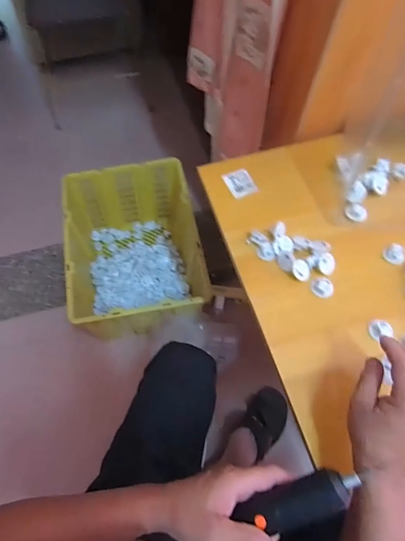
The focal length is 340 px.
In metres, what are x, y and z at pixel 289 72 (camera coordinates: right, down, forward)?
(0.165, -0.385, 0.727)

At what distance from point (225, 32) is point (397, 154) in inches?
16.51

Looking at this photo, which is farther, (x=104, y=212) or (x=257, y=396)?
(x=104, y=212)

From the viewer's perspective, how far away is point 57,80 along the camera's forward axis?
152.8cm

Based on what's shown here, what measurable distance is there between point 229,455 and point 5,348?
2.351 feet

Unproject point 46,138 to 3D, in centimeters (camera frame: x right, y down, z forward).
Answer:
(-98.6, -81.9, 213.1)

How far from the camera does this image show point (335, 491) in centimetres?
30.7

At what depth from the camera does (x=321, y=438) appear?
447mm

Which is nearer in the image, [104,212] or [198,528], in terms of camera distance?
[198,528]

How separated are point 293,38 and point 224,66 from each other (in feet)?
0.47

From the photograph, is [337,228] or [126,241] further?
[126,241]

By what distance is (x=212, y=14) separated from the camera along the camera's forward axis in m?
0.73

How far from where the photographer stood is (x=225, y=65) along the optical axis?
0.76 meters

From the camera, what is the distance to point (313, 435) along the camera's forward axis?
452mm

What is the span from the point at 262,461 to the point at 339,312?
0.50 m

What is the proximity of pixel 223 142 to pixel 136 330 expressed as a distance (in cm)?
56.2

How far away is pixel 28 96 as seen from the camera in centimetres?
200.6

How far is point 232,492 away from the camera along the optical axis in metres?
0.32

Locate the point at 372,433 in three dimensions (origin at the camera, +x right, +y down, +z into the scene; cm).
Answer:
(18.0, 17.6, 36.9)

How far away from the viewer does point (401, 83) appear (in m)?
0.72

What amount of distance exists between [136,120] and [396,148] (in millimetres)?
992

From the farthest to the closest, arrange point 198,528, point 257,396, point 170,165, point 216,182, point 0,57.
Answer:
point 0,57 > point 170,165 > point 257,396 > point 216,182 > point 198,528

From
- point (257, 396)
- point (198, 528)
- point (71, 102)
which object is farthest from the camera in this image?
point (71, 102)
